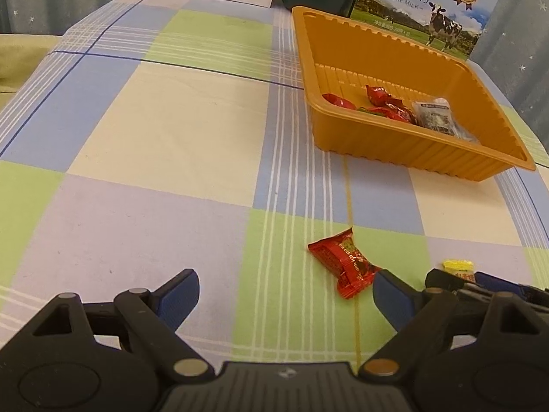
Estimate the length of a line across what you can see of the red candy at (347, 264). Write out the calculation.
Actual span ≈ 4.2 cm
Opposite edges: (328, 237), (364, 289)
Apparent span = √((364 - 328)² + (289 - 237)²) = 63 px
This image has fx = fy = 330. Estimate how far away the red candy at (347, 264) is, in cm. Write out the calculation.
Distance = focal length · actual span / apparent span = 330 · 4.2 / 63 = 22.0 cm
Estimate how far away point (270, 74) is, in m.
0.355
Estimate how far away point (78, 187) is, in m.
0.202
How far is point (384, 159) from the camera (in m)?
0.303
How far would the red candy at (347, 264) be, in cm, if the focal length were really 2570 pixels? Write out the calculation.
Distance = focal length · actual span / apparent span = 2570 · 4.2 / 63 = 171.3 cm
